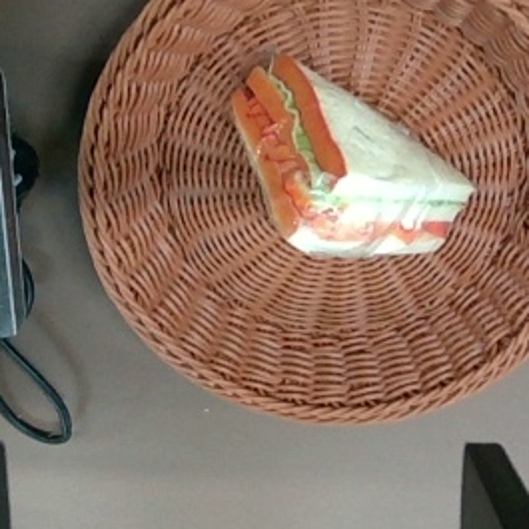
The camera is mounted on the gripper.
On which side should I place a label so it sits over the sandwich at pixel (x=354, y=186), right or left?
Right
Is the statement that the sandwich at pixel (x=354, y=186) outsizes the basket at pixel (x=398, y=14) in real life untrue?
Yes
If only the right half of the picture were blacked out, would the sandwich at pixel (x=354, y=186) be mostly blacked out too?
Yes
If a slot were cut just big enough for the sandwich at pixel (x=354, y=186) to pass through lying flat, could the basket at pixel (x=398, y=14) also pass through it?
No
